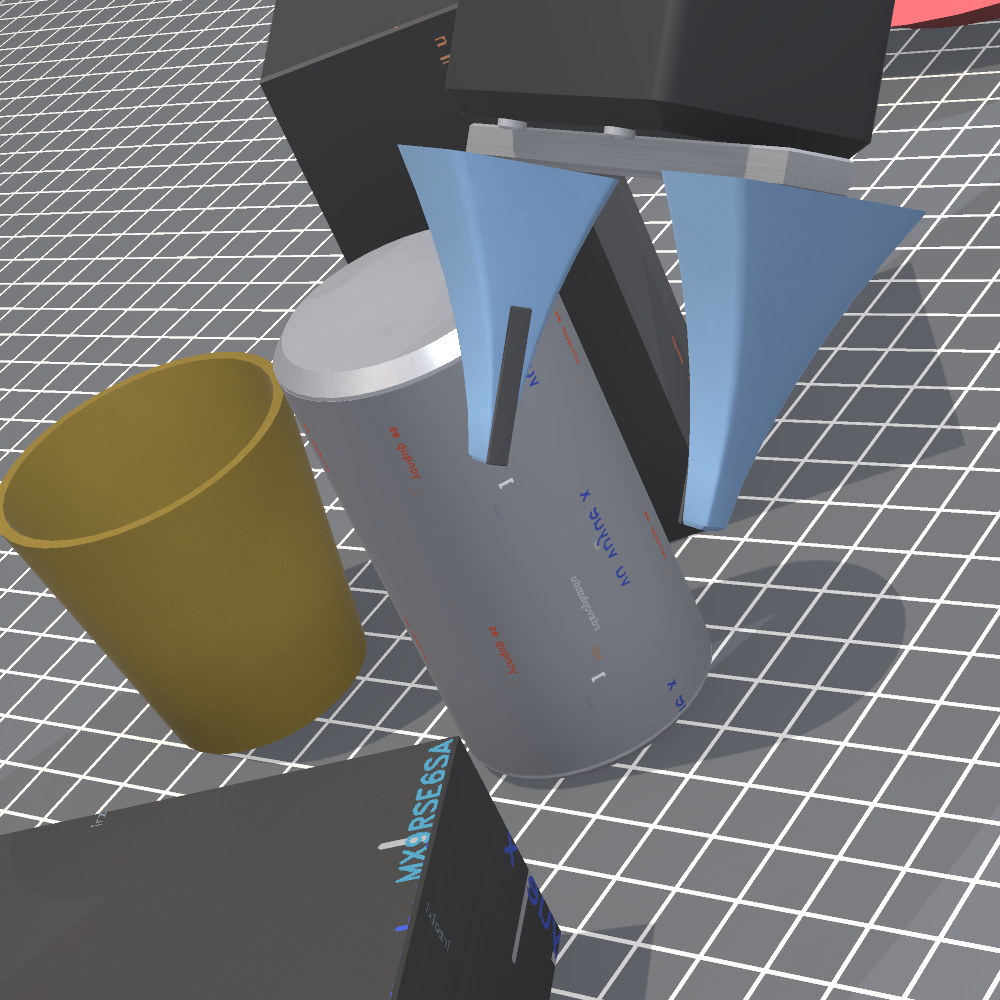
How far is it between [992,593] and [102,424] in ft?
0.80

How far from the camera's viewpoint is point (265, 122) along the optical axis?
1.04 metres

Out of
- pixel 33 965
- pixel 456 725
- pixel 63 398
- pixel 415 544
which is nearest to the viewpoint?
pixel 33 965

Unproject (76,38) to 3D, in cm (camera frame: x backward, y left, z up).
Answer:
(-123.0, 20.4, 22.2)

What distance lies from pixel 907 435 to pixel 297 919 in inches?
9.66

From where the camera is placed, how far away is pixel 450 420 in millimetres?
555

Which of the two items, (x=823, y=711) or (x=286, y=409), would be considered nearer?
(x=823, y=711)

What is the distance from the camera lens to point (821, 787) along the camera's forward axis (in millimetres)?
575

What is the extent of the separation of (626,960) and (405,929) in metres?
0.08

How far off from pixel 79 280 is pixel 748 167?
0.63m

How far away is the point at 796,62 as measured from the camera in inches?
15.56

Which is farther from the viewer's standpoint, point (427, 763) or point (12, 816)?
point (12, 816)

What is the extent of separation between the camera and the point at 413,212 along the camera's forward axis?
62.6 cm

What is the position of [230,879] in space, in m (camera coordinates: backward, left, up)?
(-0.528, 0.056, -0.078)

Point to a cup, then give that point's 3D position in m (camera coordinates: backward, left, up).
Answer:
(203, 568), at (-0.637, 0.074, -0.017)

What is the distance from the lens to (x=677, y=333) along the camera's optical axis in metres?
0.72

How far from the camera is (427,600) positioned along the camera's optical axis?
1.926 ft

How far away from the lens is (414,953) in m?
0.49
